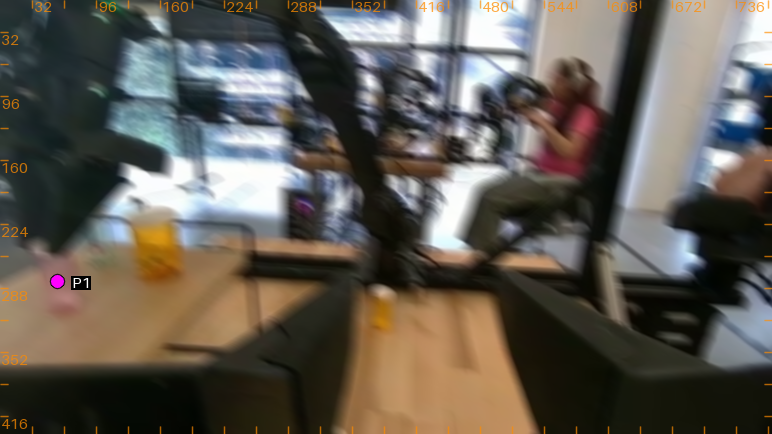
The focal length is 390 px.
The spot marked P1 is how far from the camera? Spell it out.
Thirty-three centimetres
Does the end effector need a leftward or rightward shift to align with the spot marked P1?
Left
